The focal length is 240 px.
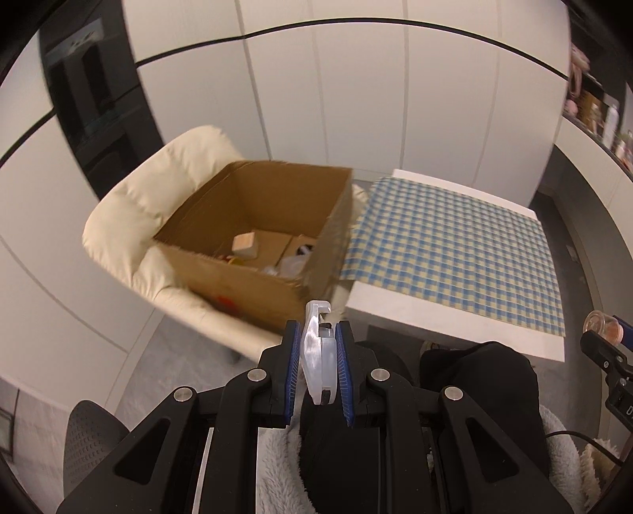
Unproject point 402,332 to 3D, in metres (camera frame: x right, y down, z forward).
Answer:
(0.172, 0.127, 0.445)

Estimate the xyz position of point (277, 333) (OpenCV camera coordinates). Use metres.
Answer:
(-0.076, 0.131, 0.469)

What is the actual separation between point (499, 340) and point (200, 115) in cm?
137.1

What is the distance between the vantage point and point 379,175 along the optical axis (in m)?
1.42

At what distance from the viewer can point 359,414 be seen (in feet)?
0.20

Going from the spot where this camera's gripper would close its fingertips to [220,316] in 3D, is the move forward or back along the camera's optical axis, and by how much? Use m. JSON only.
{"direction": "forward", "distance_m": 0.251}

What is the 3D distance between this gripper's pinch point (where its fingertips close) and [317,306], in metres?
0.01

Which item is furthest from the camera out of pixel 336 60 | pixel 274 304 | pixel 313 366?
pixel 336 60

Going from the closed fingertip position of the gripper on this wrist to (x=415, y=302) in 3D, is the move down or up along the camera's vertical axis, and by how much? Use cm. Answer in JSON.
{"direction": "down", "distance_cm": 3.2}

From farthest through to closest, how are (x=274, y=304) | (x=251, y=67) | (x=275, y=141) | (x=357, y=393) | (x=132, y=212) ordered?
(x=275, y=141) → (x=251, y=67) → (x=132, y=212) → (x=274, y=304) → (x=357, y=393)

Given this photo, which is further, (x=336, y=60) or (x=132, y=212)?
(x=336, y=60)

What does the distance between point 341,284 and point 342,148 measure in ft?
3.71

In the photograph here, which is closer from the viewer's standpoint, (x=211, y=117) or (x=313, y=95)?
(x=211, y=117)

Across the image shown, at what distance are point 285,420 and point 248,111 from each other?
156.7 centimetres

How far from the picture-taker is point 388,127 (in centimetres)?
113.9

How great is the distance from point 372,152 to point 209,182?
1.13 metres

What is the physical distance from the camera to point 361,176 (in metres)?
1.48

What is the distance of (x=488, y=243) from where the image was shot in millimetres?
512

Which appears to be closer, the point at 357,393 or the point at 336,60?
the point at 357,393

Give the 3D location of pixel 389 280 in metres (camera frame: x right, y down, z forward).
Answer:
(0.152, 0.024, 0.481)

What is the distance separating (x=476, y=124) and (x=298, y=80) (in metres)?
1.00

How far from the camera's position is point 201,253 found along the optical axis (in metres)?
0.51

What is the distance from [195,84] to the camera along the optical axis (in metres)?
0.78

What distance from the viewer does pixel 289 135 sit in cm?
139.4

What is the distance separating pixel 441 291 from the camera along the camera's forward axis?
451mm

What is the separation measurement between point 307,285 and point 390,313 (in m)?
0.20

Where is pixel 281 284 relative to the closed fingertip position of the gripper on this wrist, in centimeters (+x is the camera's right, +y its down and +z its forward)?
(-4.1, -1.4, 17.1)
